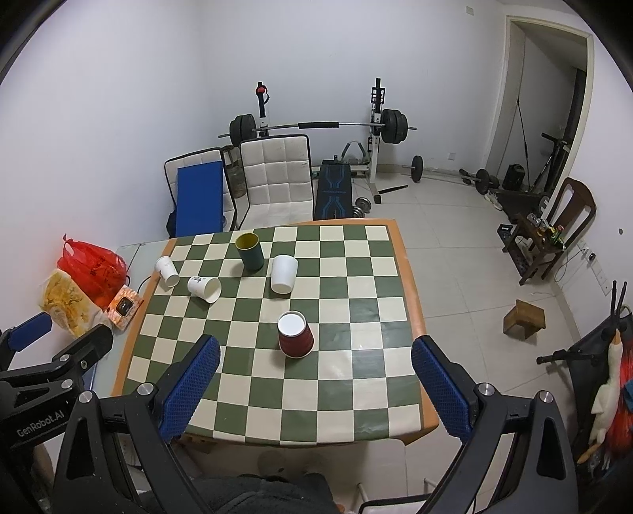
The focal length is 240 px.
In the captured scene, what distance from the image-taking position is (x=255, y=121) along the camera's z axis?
187.0 cm

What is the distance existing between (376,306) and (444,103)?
2.277 m

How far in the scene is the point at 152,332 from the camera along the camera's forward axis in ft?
2.142

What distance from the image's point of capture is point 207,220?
1.242 meters

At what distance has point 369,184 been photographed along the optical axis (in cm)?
221.8

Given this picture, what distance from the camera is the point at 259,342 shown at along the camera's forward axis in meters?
0.634

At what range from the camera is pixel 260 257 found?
76.2cm

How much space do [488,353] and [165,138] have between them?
257.8cm

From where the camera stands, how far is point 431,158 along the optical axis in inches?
88.22

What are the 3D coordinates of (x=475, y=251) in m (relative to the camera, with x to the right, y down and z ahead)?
(1.350, -0.143, 1.714)

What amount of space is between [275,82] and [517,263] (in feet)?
8.438

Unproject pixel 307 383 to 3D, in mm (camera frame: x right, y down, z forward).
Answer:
(-17, 287, 558)

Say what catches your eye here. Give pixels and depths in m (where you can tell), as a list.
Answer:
- checkered table (301, 380): 0.564 m
- wooden stool (524, 318)
- dark green cup (249, 250): 0.711 m
- white cup (284, 274): 0.711 m
- red paper cup (295, 334): 0.537 m

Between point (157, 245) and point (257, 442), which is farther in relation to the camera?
point (157, 245)

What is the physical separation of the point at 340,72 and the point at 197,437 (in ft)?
7.895

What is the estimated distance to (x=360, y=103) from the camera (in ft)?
5.852

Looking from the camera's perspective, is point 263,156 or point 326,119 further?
point 326,119

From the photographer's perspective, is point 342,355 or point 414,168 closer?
point 342,355
